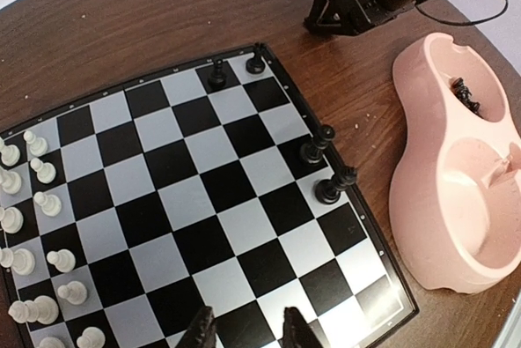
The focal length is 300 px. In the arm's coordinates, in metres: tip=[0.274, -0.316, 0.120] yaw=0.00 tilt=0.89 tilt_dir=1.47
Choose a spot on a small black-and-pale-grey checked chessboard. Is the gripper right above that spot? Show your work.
Small black-and-pale-grey checked chessboard: pixel (183, 184)
Going straight down, the gripper lands at: (231, 311)
Offset right in the picture: about -0.037 m
Offset up in the picture: about 0.086 m
Picture right, in the arm's axes = (cos(yaw), sin(yaw)) = (cos(0.00), sin(0.00)) = (1.000, 0.000)
Picture up, in the arm's axes = (-sin(yaw), cos(yaw)) = (0.000, 1.000)
Move = offset right * picture right + offset up * picture up = -0.037 * (1.000, 0.000) + 0.086 * (0.000, 1.000) = (-0.037, 0.086) m
New position = tip + move = (0.274, -0.316) + (-0.037, 0.086) = (0.237, -0.230) m
Length of the move = sqrt((-0.037)^2 + 0.086^2) = 0.094 m
Lined up (within 0.02 m)? 0.094 >= 0.02, so no
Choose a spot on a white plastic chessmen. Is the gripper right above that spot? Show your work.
White plastic chessmen: pixel (11, 219)
Going straight down, the gripper lands at: (231, 311)
Offset right in the picture: about -0.163 m
Offset up in the picture: about 0.044 m
Picture right, in the arm's axes = (cos(yaw), sin(yaw)) = (cos(0.00), sin(0.00)) = (1.000, 0.000)
Picture up, in the arm's axes = (-sin(yaw), cos(yaw)) = (0.000, 1.000)
Move = offset right * picture right + offset up * picture up = -0.163 * (1.000, 0.000) + 0.044 * (0.000, 1.000) = (-0.163, 0.044) m
New position = tip + move = (0.274, -0.316) + (-0.163, 0.044) = (0.111, -0.272) m
Length of the move = sqrt((-0.163)^2 + 0.044^2) = 0.169 m
Lined up (within 0.02 m)? 0.169 >= 0.02, so no
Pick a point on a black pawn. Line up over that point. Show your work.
Black pawn: pixel (328, 188)
Going straight down, the gripper lands at: (231, 311)
Offset right in the picture: about 0.065 m
Offset up in the picture: about 0.083 m
Picture right, in the arm's axes = (cos(yaw), sin(yaw)) = (cos(0.00), sin(0.00)) = (1.000, 0.000)
Picture up, in the arm's axes = (-sin(yaw), cos(yaw)) = (0.000, 1.000)
Move = offset right * picture right + offset up * picture up = 0.065 * (1.000, 0.000) + 0.083 * (0.000, 1.000) = (0.065, 0.083) m
New position = tip + move = (0.274, -0.316) + (0.065, 0.083) = (0.339, -0.233) m
Length of the move = sqrt(0.065^2 + 0.083^2) = 0.105 m
Already lined up (within 0.02 m)? 0.105 >= 0.02, so no
